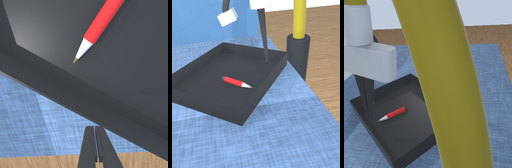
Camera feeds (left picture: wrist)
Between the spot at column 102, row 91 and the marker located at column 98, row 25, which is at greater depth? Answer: The spot at column 102, row 91 is further away.
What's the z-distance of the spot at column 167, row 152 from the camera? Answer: Looks like 16.5 centimeters.
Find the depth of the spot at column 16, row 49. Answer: Depth: 16.8 centimeters.
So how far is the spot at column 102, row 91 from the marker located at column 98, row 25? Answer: roughly 7.5 centimeters
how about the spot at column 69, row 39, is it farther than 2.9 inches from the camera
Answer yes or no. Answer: yes
